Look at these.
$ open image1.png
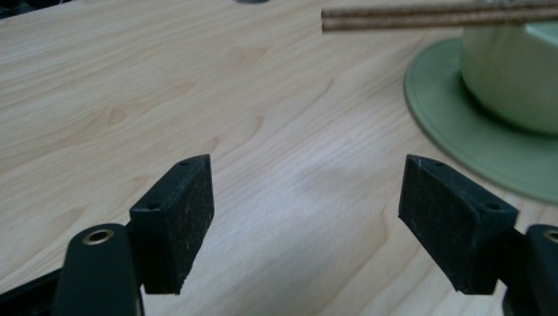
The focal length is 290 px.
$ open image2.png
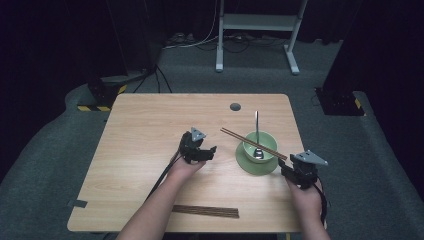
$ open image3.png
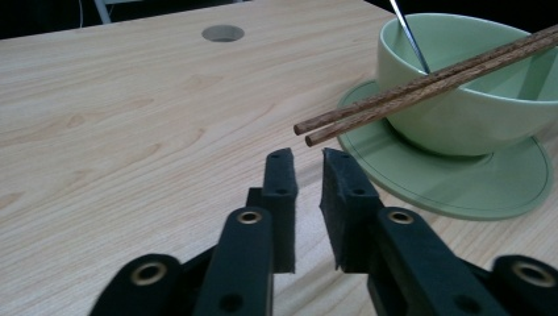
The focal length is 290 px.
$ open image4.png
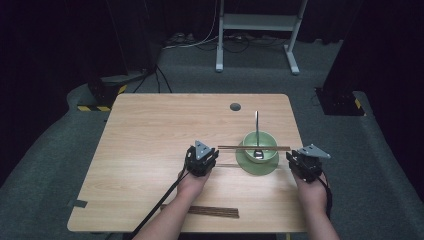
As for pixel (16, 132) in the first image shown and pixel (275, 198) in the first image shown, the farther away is pixel (16, 132) in the first image shown.
